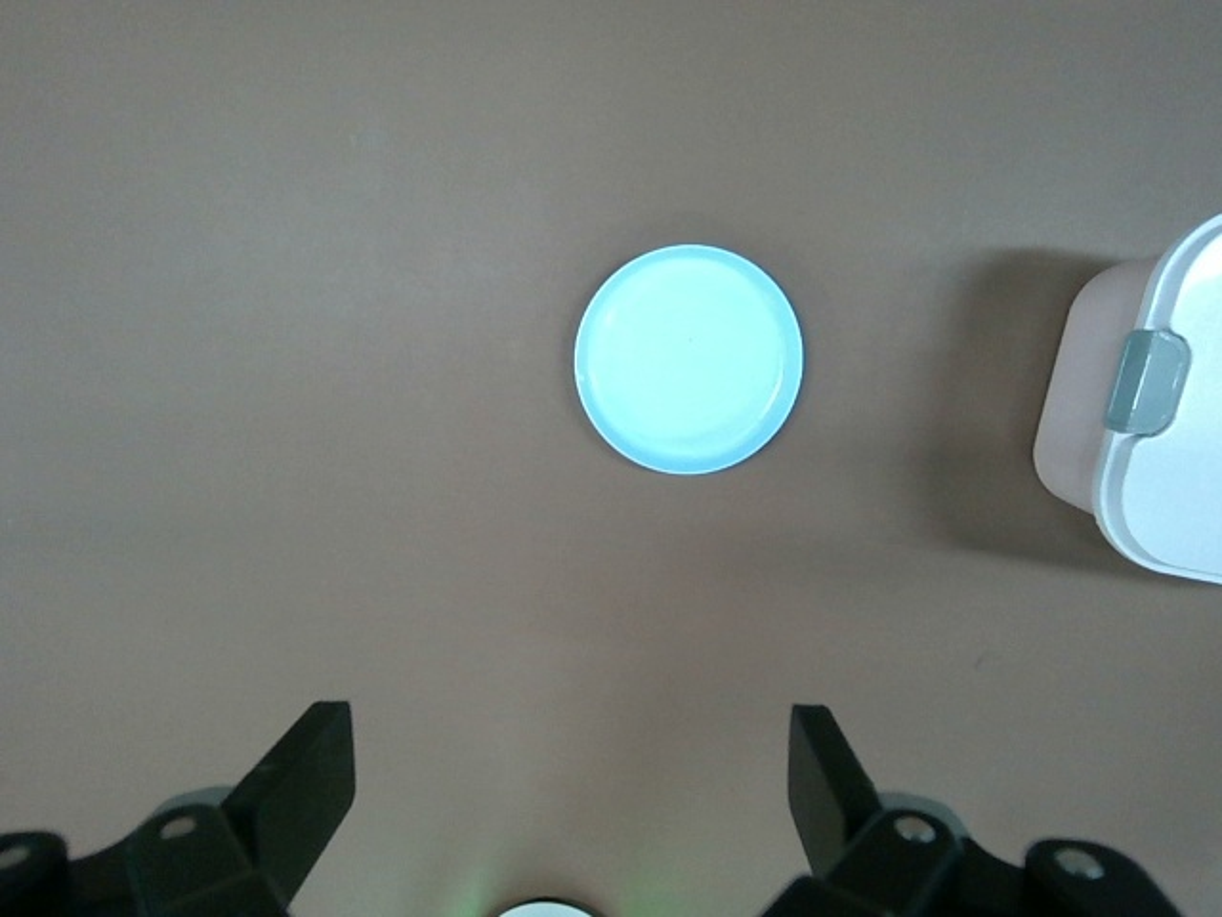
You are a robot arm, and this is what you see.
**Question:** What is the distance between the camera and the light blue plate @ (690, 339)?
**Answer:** 0.614 meters

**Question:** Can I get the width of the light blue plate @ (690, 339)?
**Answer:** 0.186 meters

